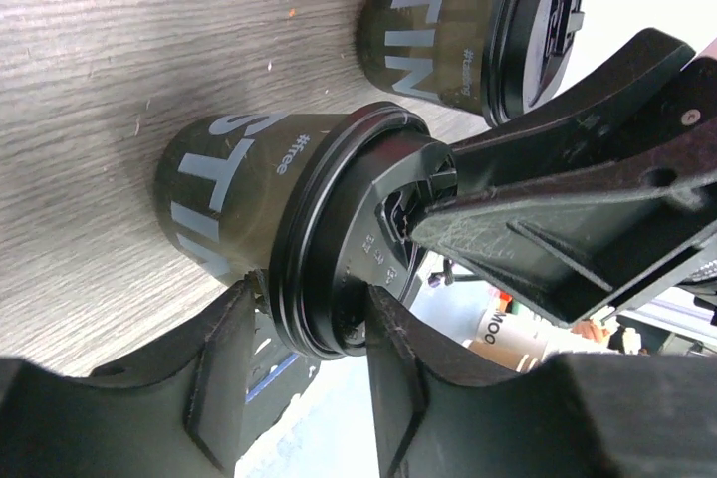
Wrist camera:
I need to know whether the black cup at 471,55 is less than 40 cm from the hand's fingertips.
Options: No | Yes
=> Yes
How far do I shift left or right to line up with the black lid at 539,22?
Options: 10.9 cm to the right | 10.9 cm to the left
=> 10.9 cm to the right
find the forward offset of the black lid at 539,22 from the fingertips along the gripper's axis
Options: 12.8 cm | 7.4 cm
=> 12.8 cm
